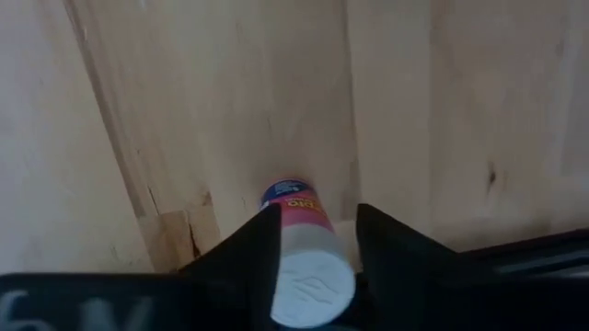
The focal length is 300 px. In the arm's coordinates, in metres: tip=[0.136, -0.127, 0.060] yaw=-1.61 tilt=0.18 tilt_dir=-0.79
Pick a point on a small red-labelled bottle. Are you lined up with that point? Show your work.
Small red-labelled bottle: pixel (302, 253)
Where the gripper would land: (298, 171)
Gap right in the image: about -0.009 m
Gap up in the image: about -0.012 m
Image right, in the arm's axes = (cos(yaw), sin(yaw)) = (cos(-1.61), sin(-1.61)) = (-0.039, -0.999)
Image up, in the arm's axes = (-sin(yaw), cos(yaw)) = (0.999, -0.039)
Move = gap right * image right + gap up * image up = -0.009 * (-0.039, -0.999) + (-0.012) * (0.999, -0.039) = (-0.012, 0.009) m
New position = tip + move = (0.136, -0.127) + (-0.012, 0.009) = (0.124, -0.118) m
Length of the move = sqrt((-0.012)^2 + 0.009^2) = 0.015 m
Lined up (within 0.02 m)? 0.015 < 0.02, so yes
